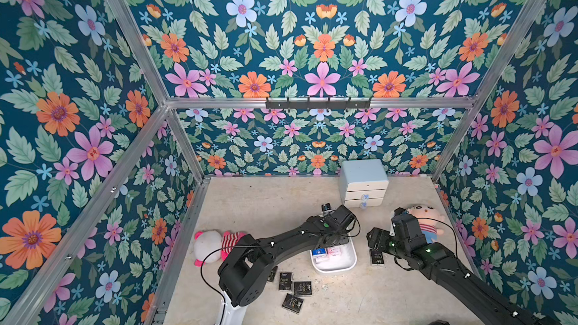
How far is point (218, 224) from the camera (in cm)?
105.1
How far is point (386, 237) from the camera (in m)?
0.75
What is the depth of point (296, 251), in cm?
58.0
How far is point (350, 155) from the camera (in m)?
1.18
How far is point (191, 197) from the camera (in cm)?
120.5
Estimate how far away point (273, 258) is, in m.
0.52
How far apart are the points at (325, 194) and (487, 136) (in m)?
0.67
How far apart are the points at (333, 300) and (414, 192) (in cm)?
64.7
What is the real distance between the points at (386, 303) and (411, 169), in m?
0.70
